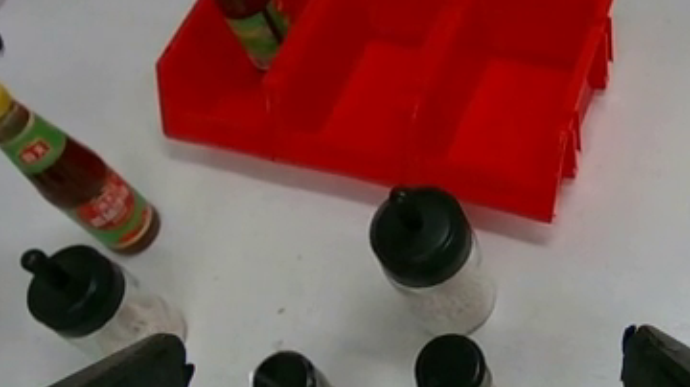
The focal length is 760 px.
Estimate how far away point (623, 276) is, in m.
0.538
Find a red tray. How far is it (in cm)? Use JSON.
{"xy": [449, 79], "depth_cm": 59.3}
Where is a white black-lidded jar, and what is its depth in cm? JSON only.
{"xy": [422, 240], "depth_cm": 45.8}
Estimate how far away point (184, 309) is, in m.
0.610
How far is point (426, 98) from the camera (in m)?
0.562
